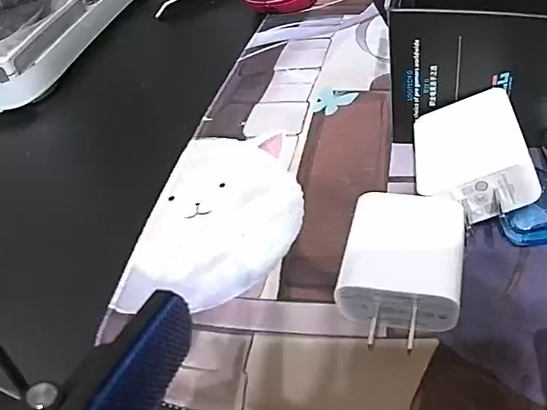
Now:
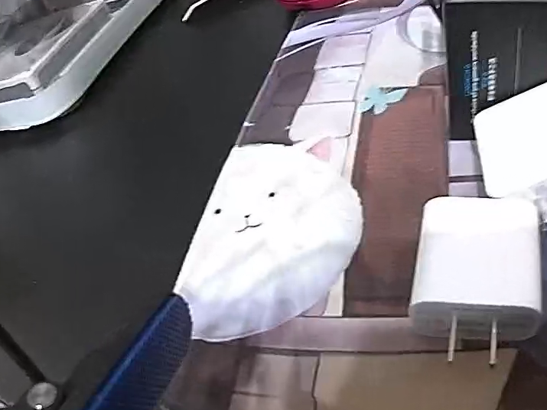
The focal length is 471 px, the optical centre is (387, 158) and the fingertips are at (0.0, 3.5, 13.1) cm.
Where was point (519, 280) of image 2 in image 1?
[440, 273]
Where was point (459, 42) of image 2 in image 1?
[402, 49]
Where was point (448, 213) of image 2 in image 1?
[379, 208]
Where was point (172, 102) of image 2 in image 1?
[138, 94]
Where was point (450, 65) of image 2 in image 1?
[393, 70]
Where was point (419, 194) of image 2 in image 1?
[357, 191]
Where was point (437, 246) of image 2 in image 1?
[366, 237]
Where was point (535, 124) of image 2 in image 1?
[467, 128]
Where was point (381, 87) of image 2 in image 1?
[334, 90]
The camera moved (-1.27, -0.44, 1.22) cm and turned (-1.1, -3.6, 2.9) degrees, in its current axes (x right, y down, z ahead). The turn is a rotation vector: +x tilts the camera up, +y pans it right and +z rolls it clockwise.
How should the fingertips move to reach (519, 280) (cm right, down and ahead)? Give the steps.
In image 1: (440, 273)
Lens distortion: too large to triangulate
Depth ~ 13.8 cm
Right of the camera ~ 4.1 cm
Down from the camera ~ 3.8 cm
Offset = (right, down, depth) - fingertips = (4.1, 3.8, 13.8) - (0.0, 3.5, 13.1) = (4.1, 0.3, 0.7) cm
If I closed now, would that point be between the fingertips? maybe
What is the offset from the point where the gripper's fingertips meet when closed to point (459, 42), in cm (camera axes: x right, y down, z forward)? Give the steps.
In image 1: (402, 49)
Lens distortion: small
With the camera's turn undone = (402, 49) rotated by (1.1, 3.6, -2.9) degrees = (426, 38)
Shift in x = 426 - 459 = -33 px
Pixels from centre = 426 - 387 = 39 px
Depth = (focal length * move right - pixels from centre * move ahead) / shift = (471 * (-1.27) - 39 * 1.22) / (-33) = (-598.17 - 47.58) / (-33) = -645.75 / (-33) = 19.6 cm
Right of the camera ~ 3.1 cm
Down from the camera ~ -5.0 cm
Offset = (right, down, depth) - fingertips = (3.1, -5.0, 19.6) - (0.0, 3.5, 13.1) = (3.1, -8.5, 6.5) cm
If I closed now, would that point be between the fingertips? no
